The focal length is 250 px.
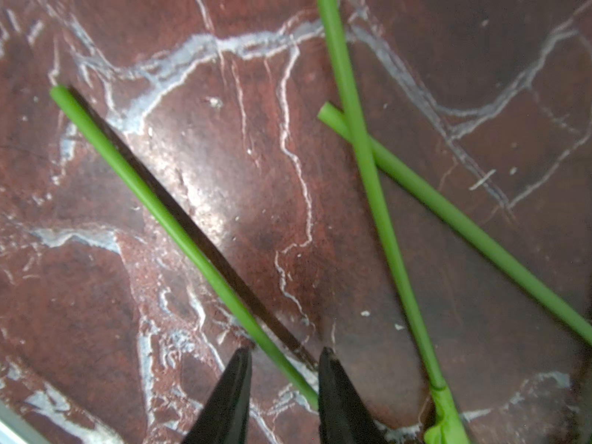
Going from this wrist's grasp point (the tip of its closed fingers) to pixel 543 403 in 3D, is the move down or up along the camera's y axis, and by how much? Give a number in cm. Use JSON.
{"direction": "down", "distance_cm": 2.7}

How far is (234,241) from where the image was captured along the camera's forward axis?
0.091 meters

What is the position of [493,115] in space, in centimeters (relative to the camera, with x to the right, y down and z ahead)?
(6.3, -3.2, 8.3)

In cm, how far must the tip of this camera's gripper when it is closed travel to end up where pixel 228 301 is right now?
3.0

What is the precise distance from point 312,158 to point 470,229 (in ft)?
0.202

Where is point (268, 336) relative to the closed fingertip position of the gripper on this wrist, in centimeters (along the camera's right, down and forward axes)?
(-0.7, -0.6, 0.6)

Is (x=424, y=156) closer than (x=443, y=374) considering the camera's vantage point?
Yes

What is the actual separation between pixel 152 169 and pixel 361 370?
0.112 meters

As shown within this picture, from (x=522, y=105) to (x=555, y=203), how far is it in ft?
0.117

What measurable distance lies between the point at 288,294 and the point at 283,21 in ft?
0.280

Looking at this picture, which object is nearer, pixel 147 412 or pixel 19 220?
pixel 19 220

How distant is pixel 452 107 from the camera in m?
0.082

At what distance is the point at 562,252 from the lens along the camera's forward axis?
0.323 feet

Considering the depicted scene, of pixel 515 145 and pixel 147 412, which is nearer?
pixel 515 145

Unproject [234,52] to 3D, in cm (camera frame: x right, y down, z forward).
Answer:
(-1.9, -4.8, 7.4)

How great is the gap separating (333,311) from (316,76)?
8.0 cm

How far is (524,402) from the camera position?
119 mm

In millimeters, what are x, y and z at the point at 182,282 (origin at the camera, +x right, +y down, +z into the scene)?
(-44, 22, 94)

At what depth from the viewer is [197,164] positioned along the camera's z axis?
0.082 metres

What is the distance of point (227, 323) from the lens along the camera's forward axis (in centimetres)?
10.1

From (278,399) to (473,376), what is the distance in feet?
0.281

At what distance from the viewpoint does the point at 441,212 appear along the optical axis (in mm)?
90

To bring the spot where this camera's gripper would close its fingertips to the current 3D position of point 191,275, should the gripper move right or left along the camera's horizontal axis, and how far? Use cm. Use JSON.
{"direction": "left", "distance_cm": 3.6}

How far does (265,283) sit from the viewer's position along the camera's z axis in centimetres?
9.6

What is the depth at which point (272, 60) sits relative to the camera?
75 mm
